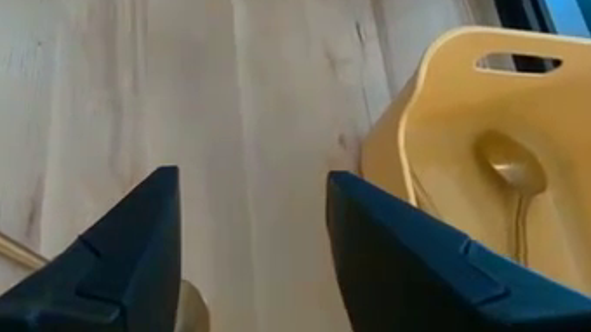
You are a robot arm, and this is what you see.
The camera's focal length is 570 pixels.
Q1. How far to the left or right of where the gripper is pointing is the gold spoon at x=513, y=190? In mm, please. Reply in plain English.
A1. The lateral move that lines the hand up with the gold spoon at x=513, y=190 is 147 mm to the right.

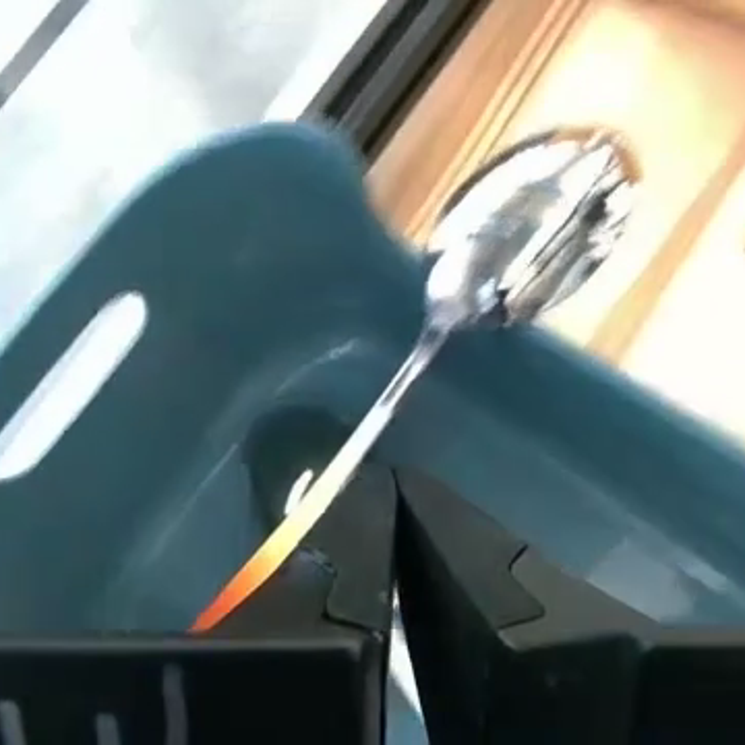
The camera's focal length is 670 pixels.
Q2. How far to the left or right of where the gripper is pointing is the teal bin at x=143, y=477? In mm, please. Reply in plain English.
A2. The lateral move that lines the hand up with the teal bin at x=143, y=477 is 60 mm to the left.

